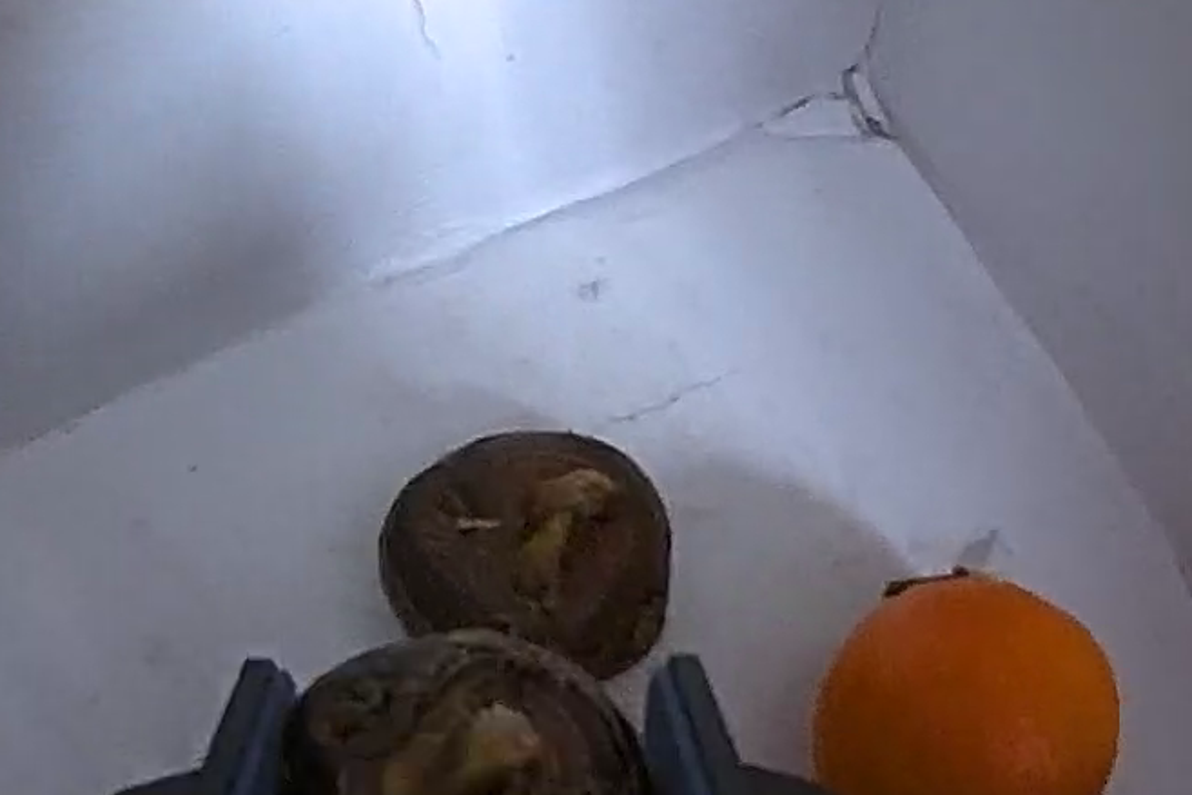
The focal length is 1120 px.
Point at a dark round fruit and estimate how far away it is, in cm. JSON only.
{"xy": [536, 538], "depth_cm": 15.4}
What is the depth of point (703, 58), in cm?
18.5
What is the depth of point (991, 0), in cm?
16.2
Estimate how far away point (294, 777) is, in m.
0.11
